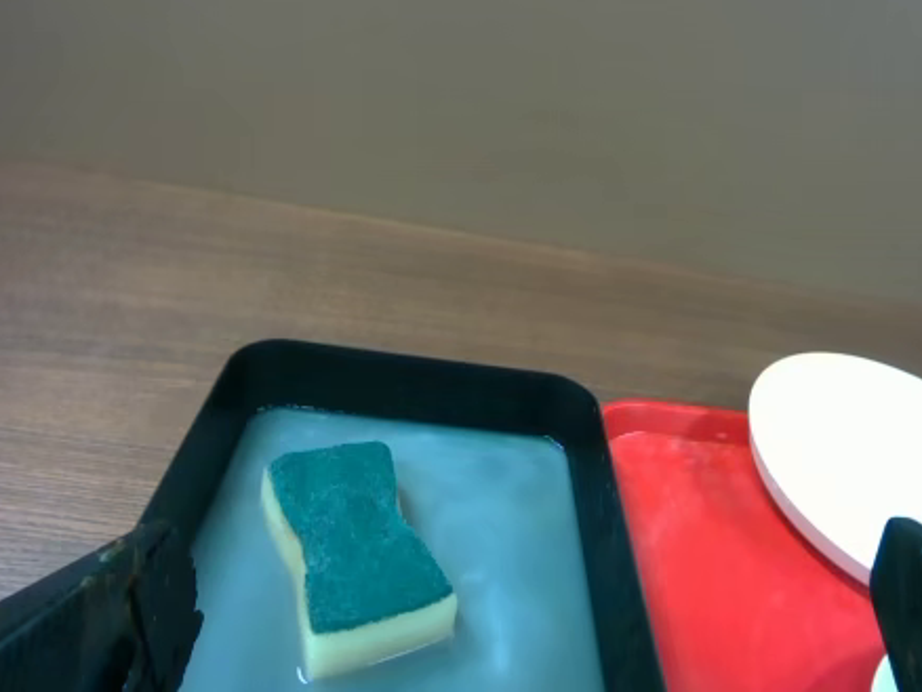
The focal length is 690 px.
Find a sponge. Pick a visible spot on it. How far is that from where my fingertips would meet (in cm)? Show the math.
Where the fingertips would meet: at (526, 556), depth: about 9.5 cm
Sponge: at (354, 554), depth: about 25.9 cm
Ahead = object depth - fingertip depth = 25.9 - 9.5 = 16.4 cm
Right of the fingertips: about -6.7 cm
Down from the fingertips: about 5.7 cm
Straight-line distance = sqrt(ahead^2 + right^2 + down^2) = sqrt(16.4^2 + (-6.7)^2 + 5.7^2) = 18.6 cm
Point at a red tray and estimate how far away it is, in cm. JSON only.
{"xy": [723, 545], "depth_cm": 34.3}
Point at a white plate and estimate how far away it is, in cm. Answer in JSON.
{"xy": [904, 470], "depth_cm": 41.8}
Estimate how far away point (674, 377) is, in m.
0.47
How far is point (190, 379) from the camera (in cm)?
37.3
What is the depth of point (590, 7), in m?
0.52
